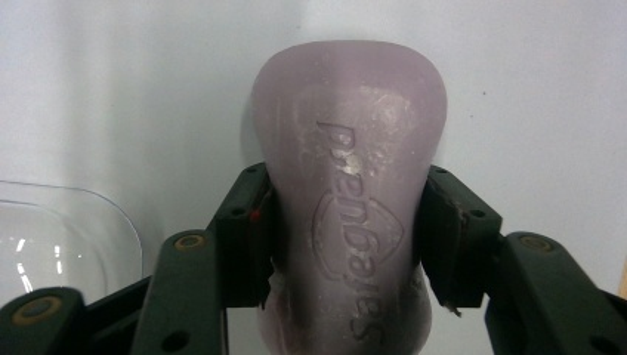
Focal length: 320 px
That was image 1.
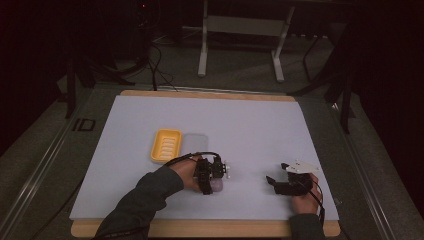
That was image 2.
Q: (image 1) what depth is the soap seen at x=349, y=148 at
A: That's 7.4 cm.
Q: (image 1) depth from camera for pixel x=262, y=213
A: Looks like 7.8 cm.
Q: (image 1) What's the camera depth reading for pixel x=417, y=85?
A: 7.8 cm or so.
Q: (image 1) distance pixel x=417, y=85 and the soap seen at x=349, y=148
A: Somewhere around 2.3 cm.
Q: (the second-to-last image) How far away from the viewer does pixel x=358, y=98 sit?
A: Maybe 7.4 cm.
